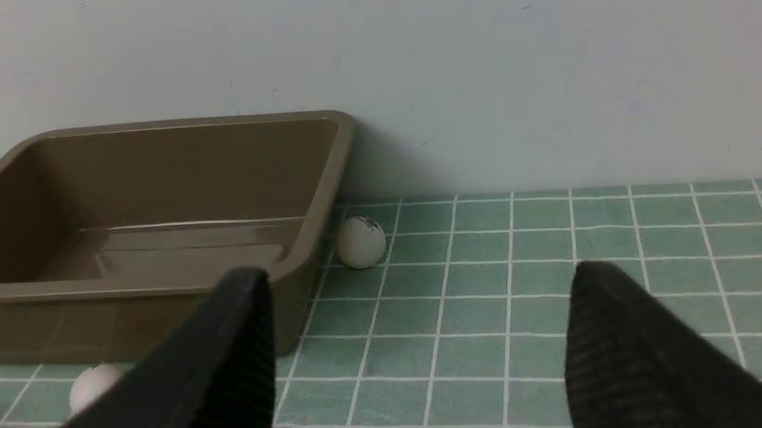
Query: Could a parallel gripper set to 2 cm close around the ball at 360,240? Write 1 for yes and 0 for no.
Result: 0
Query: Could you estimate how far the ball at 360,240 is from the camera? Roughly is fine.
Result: ~65 cm
